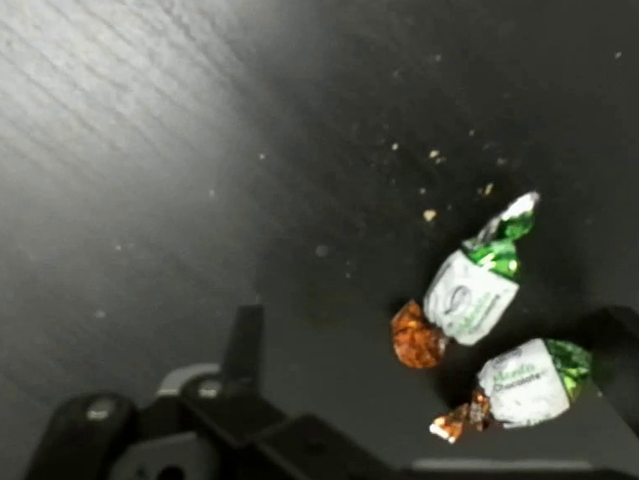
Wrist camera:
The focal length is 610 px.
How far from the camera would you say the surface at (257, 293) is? 7.0 inches
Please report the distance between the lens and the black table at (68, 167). 6.6 inches
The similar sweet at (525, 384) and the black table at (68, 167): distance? 5.5 inches
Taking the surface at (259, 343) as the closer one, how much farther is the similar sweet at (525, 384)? 1.3 inches
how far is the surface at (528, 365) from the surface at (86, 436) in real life 4.7 inches
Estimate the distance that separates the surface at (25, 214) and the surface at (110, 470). 4.2 inches
